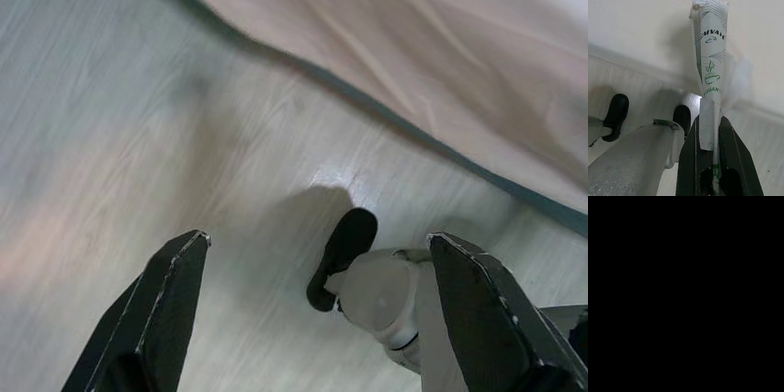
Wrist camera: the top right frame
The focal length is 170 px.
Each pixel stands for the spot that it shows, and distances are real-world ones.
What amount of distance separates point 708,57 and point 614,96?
2.123 ft

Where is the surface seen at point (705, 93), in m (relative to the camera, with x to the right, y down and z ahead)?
(0.010, -0.002, 0.080)

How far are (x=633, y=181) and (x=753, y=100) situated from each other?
14.4 cm

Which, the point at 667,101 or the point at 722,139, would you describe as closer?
the point at 722,139

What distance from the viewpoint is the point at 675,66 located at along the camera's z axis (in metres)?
0.162

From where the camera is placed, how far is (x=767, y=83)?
15.7 cm

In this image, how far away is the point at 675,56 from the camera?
0.161 meters

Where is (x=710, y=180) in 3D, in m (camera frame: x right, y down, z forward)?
(0.010, 0.033, 0.068)

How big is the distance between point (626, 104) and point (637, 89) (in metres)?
0.074

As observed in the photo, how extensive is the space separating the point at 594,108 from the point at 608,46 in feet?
1.960

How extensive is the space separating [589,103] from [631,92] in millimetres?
170

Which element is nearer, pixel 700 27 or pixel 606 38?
pixel 700 27

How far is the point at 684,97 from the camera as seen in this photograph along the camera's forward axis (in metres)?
0.668

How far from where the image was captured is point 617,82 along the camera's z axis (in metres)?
0.667

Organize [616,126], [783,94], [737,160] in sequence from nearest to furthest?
[737,160] < [783,94] < [616,126]

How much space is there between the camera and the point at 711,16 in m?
0.097

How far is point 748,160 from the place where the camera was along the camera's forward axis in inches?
2.57

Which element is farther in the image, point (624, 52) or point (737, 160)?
point (624, 52)

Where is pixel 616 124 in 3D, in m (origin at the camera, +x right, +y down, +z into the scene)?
(-0.264, 0.101, 0.653)

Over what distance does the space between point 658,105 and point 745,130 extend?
37.0 cm

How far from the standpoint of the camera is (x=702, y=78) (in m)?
0.087

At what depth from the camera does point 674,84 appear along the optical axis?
171mm

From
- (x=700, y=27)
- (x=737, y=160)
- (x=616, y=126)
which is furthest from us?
(x=616, y=126)
